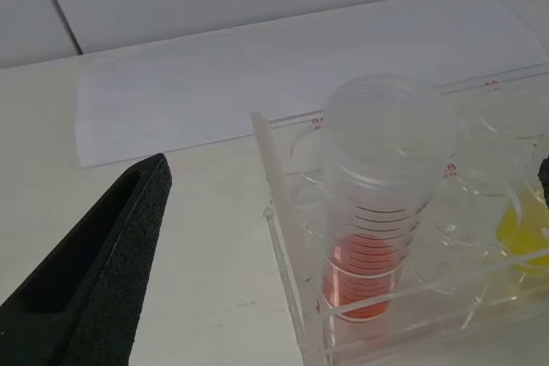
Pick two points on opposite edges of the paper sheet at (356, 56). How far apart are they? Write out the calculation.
True size ≈ 30.5 cm
Edges: (76, 114), (522, 23)
Apparent size = √((522 − 76)² + (114 − 23)²) = 455 px
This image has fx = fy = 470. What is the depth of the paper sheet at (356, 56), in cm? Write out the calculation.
Depth = focal length × true size / apparent size = 470 × 30.5 / 455 = 31.5 cm
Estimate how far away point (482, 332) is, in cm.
20.3
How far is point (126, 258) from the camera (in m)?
0.092
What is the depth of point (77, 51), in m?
0.337
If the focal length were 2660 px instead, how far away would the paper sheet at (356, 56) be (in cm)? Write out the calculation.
Depth = focal length × true size / apparent size = 2660 × 30.5 / 455 = 178.3 cm
